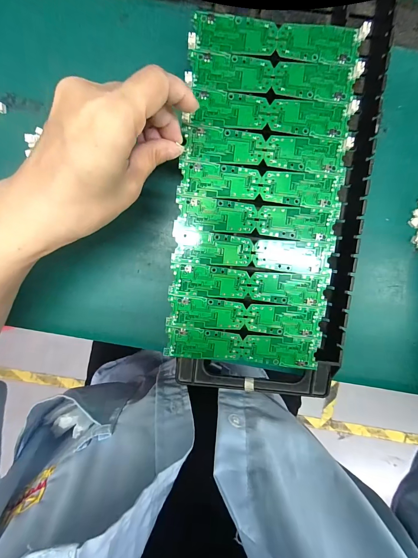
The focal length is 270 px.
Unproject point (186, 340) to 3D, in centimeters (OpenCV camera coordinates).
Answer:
(-1.8, 5.0, 21.9)

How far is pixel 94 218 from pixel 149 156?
0.183 feet

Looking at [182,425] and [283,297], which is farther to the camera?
[283,297]

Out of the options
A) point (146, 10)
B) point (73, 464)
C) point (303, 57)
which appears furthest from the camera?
point (146, 10)

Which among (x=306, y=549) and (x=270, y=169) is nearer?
(x=306, y=549)

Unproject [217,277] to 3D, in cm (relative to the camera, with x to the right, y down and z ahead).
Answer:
(0.7, -0.2, 21.3)

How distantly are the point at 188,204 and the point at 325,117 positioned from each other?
121mm

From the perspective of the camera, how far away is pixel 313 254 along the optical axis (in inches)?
8.28

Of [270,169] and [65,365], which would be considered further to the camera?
[65,365]

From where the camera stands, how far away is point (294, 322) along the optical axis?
0.217m

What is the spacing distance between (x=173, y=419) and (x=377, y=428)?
1215 mm

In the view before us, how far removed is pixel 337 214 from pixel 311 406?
108.8 cm

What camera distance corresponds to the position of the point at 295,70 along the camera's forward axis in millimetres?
198

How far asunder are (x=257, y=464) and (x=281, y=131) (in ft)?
0.775

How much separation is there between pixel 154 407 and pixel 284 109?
24.9 centimetres

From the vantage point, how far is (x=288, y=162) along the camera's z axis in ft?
0.668

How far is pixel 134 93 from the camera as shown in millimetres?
130

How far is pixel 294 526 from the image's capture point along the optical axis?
0.148 meters

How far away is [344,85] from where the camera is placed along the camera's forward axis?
19.8 centimetres

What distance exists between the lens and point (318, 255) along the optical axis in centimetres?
21.0

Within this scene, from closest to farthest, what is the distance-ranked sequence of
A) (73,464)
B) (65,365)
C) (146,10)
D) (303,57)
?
(73,464)
(303,57)
(146,10)
(65,365)

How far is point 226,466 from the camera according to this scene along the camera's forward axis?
0.169 m

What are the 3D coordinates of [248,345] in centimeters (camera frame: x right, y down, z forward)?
(3.3, 5.4, 22.0)
